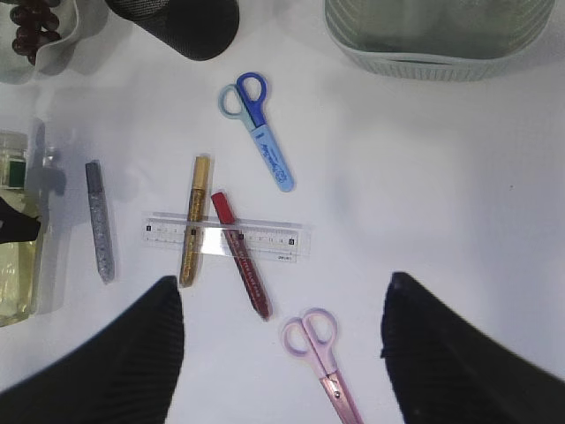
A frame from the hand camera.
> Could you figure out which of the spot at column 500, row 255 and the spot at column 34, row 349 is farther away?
the spot at column 34, row 349
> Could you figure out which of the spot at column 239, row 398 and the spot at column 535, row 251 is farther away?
the spot at column 239, row 398
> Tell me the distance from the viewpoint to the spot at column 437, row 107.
37.3 cm
